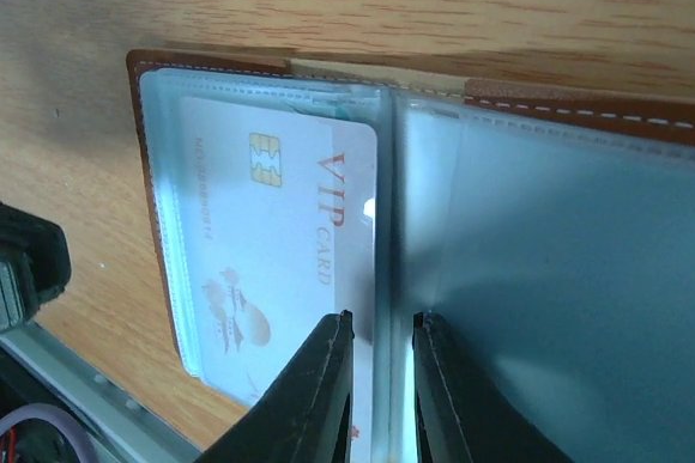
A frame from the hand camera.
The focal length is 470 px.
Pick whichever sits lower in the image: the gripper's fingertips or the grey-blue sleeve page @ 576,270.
the gripper's fingertips
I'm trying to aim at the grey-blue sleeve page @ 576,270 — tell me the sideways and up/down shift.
right: 1.2 in / up: 1.1 in
